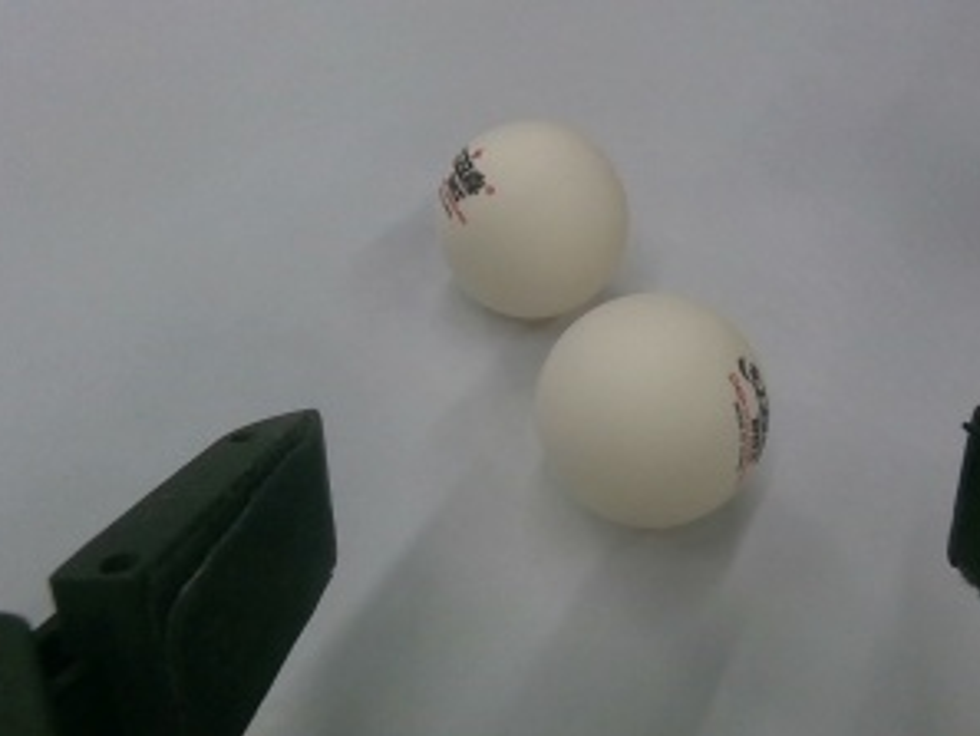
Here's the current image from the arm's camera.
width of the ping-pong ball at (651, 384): 37 millimeters
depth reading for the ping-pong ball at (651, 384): 108 millimeters
